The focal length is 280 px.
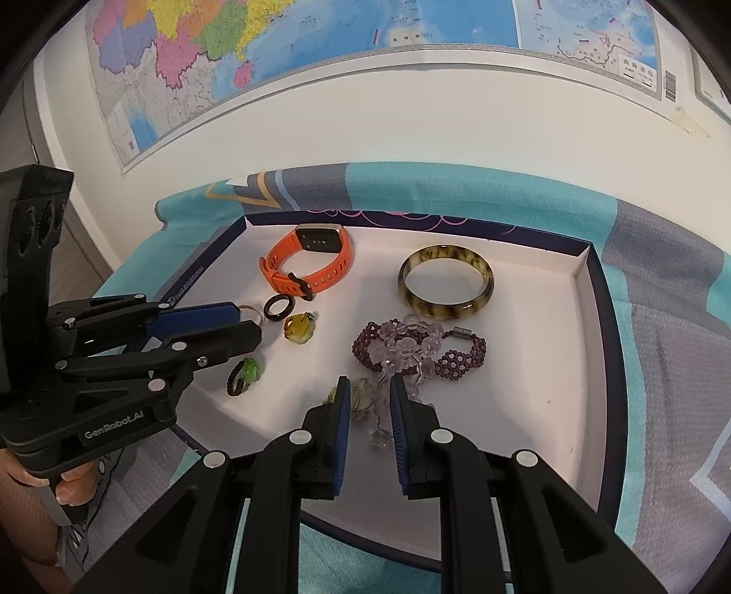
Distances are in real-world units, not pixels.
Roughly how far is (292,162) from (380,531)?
0.34m

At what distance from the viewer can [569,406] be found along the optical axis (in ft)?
0.36

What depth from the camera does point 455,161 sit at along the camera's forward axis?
0.697ft

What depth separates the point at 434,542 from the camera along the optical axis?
8.5 cm

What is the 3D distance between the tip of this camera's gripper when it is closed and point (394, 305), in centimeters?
6.2

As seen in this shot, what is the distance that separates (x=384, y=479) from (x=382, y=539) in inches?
1.12

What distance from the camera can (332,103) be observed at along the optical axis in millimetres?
210

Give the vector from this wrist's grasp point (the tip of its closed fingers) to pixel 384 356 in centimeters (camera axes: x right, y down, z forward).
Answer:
(0.7, -1.6, 1.0)

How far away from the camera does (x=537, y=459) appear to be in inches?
2.43

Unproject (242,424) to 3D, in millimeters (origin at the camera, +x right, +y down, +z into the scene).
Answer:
(-70, 60, 136)

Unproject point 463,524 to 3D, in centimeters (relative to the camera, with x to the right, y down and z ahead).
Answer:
(2.1, 4.6, 4.6)

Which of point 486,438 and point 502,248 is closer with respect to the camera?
point 486,438

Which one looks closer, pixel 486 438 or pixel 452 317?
pixel 486 438

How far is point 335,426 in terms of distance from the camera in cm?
8.4

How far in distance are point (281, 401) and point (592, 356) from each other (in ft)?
0.57

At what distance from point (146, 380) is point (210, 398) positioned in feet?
0.25

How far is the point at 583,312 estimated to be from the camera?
0.14 meters

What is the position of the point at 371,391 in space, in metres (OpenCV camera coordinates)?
(0.002, 0.037, 0.134)

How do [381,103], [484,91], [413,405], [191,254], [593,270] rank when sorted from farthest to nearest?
[191,254] → [381,103] → [484,91] → [593,270] → [413,405]

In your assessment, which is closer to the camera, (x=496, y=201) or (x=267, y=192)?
(x=496, y=201)

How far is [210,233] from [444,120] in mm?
310

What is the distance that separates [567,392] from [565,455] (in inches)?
1.34

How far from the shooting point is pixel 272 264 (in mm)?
204

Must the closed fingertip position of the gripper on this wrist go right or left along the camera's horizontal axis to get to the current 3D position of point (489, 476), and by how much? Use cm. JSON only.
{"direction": "right", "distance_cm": 3.3}

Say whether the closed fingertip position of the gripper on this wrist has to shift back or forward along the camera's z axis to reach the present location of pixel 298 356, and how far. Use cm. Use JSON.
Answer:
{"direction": "forward", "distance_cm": 3.0}

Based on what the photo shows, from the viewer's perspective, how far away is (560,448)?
98 millimetres

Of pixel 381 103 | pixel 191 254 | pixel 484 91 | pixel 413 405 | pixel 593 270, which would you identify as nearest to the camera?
pixel 413 405
